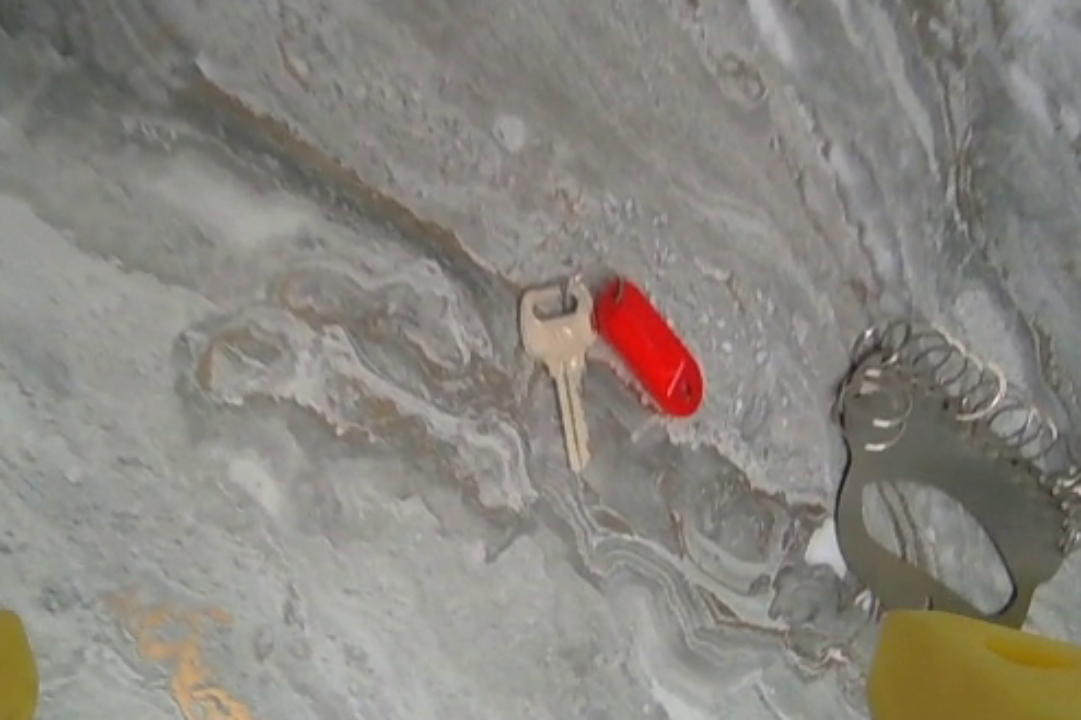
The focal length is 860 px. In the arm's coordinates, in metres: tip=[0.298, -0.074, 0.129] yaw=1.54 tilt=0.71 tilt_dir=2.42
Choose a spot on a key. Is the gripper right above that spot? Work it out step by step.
Key: at (561, 338)
Where the gripper would land: (203, 525)
Gap right in the picture ≈ 0.099 m
Gap up in the picture ≈ 0.046 m
Picture right, in the arm's axes = (cos(yaw), sin(yaw)) = (cos(1.54), sin(1.54)) = (0.031, 1.000)
Picture up, in the arm's axes = (-sin(yaw), cos(yaw)) = (-1.000, 0.031)
Move = gap right × picture right + gap up × picture up = 0.099 × (0.031, 1.000) + 0.046 × (-1.000, 0.031) = (-0.043, 0.100) m
New position = tip + move = (0.298, -0.074) + (-0.043, 0.100) = (0.255, 0.026) m
Length of the move = √((-0.043)² + 0.100²) = 0.109 m
Lined up (within 0.02 m)? 0.109 ≥ 0.02, so no
